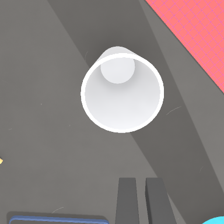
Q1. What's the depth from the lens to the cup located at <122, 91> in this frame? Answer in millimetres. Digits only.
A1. 296

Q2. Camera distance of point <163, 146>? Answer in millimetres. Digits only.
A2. 357

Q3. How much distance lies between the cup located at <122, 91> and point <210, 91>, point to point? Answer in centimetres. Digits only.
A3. 11.9

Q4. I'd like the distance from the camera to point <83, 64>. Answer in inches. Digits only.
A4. 12.4

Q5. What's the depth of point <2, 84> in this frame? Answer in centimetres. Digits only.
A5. 32.2

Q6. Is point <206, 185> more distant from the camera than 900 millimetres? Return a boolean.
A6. False

